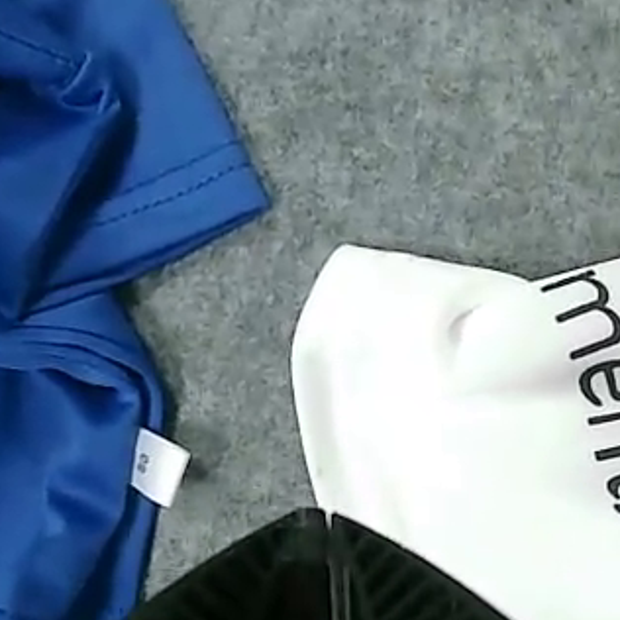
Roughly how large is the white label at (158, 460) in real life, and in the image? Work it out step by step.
Actual size: about 1.3 cm
Endpoints: (146, 494), (166, 441)
Apparent size = sqrt((166 - 146)^2 + (494 - 441)^2) = 57 px
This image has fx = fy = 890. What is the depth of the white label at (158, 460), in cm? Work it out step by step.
Distance = focal length * actual size / apparent size = 890 * 1.3 / 57 = 20.3 cm
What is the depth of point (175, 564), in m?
0.21
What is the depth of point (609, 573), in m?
0.19
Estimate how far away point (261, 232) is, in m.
0.21
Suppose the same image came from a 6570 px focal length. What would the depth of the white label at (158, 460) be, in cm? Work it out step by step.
Distance = focal length * actual size / apparent size = 6570 * 1.3 / 57 = 149.8 cm
